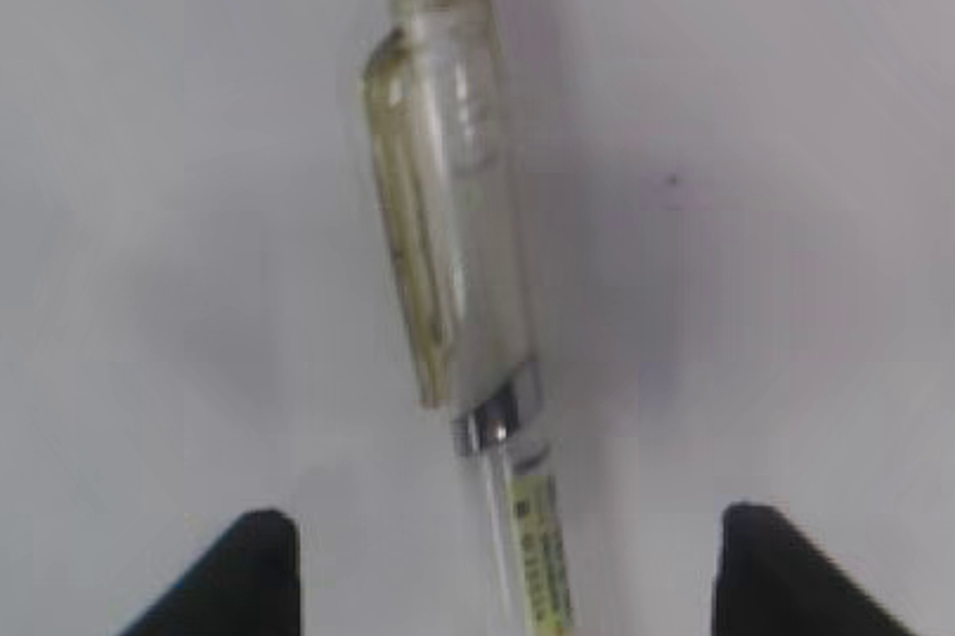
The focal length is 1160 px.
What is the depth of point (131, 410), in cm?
14.3
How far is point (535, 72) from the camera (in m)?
0.132
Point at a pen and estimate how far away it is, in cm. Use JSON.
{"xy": [431, 81], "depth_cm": 12.3}
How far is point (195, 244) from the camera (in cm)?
13.7
